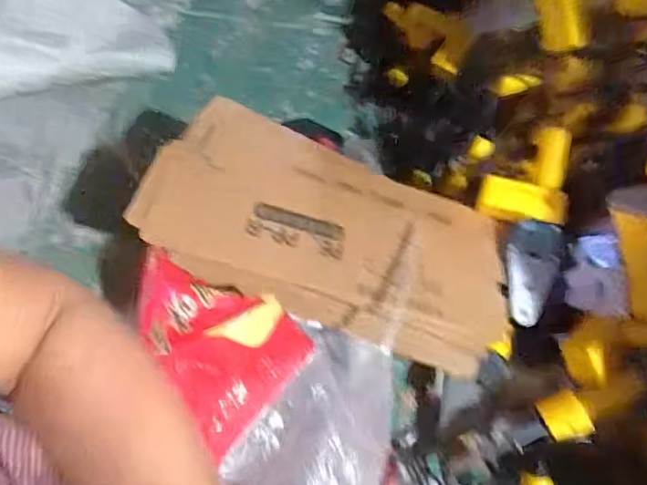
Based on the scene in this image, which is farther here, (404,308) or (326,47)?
(326,47)

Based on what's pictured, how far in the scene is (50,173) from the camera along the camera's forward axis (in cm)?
94.3

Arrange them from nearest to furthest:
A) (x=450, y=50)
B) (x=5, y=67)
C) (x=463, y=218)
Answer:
(x=463, y=218) → (x=5, y=67) → (x=450, y=50)

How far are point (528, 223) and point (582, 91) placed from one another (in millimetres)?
239

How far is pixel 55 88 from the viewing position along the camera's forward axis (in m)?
0.91

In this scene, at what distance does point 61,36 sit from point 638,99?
90.7cm

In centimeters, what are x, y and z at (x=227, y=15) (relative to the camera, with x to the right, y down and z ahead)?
(-21.8, -51.9, 121.9)

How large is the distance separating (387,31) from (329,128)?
252 mm

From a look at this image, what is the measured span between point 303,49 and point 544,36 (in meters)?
0.55

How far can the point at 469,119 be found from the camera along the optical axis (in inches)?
38.17

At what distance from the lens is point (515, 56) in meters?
0.87

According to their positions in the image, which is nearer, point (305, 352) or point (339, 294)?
point (305, 352)

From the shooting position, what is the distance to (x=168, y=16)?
1164mm

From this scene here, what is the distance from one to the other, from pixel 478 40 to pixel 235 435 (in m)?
0.75

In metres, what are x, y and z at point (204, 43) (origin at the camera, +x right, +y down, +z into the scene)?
(-0.260, -0.437, 1.173)

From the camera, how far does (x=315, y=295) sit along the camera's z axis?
2.286 feet

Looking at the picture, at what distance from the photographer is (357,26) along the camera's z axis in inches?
45.29

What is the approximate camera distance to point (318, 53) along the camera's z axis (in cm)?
117.4

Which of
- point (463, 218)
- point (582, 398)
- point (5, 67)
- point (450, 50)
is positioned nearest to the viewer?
point (582, 398)

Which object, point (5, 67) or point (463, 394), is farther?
point (5, 67)

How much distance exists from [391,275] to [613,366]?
297 mm

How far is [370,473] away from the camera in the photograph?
0.69 metres

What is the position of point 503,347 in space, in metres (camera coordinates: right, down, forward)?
(0.248, 0.145, 0.733)
